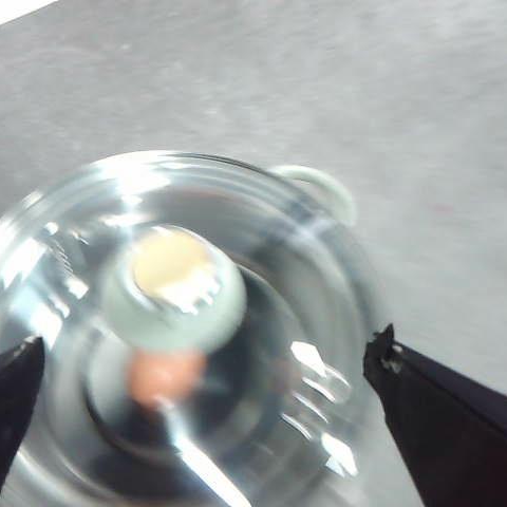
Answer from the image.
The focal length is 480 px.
| fingertips → the egg near (166,374) | 21cm |
